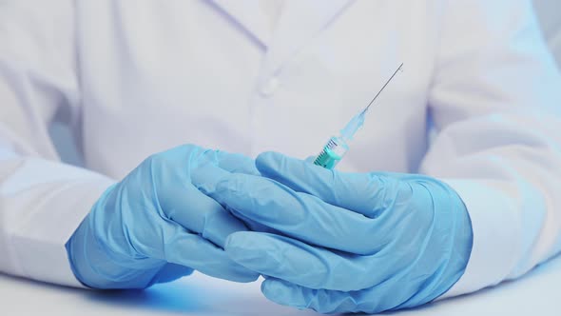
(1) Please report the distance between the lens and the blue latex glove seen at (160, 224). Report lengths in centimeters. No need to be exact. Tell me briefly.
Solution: Approximately 59 centimetres.
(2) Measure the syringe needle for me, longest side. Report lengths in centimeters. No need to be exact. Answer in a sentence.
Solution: It's about 4 centimetres long.
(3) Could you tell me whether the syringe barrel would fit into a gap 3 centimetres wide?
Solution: yes
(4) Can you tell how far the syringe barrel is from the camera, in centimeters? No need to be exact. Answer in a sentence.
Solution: I'd estimate 61 centimetres.
